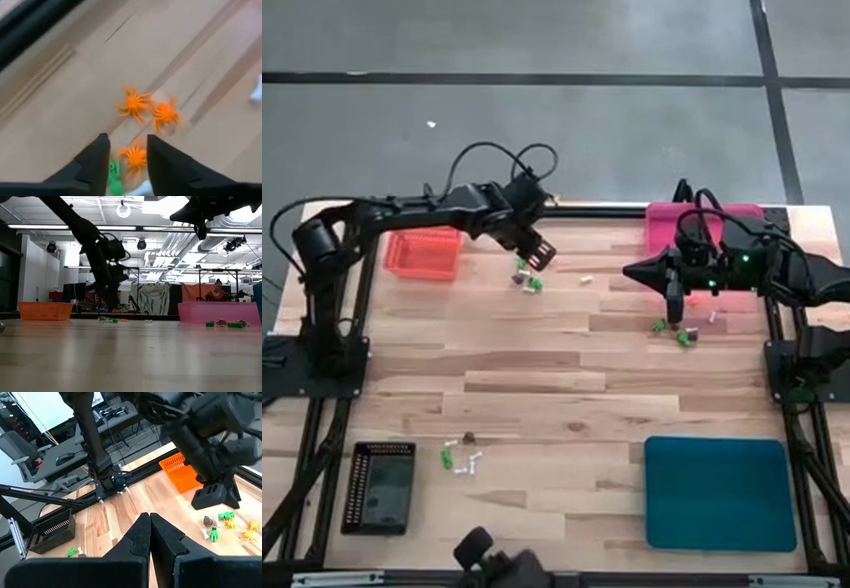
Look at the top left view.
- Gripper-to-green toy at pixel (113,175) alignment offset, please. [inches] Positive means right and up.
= [-0.3, -1.6]
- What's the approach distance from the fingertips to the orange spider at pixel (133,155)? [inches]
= 1.2
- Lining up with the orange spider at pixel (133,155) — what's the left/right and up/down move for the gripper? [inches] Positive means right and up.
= [+0.2, -1.1]
